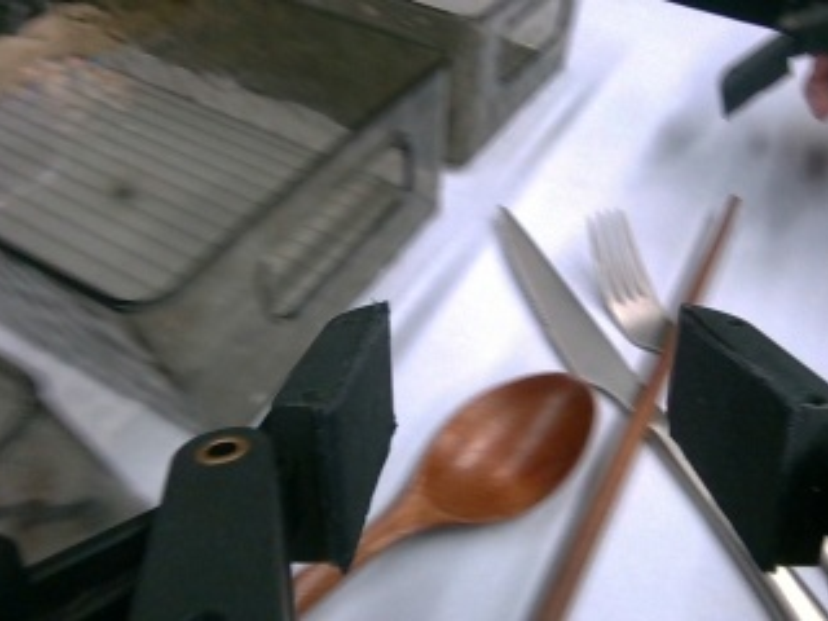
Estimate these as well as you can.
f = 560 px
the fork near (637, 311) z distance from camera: 24.1 centimetres
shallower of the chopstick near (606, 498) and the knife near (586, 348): the chopstick
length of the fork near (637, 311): 6.2 centimetres
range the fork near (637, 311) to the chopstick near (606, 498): 8.7 centimetres
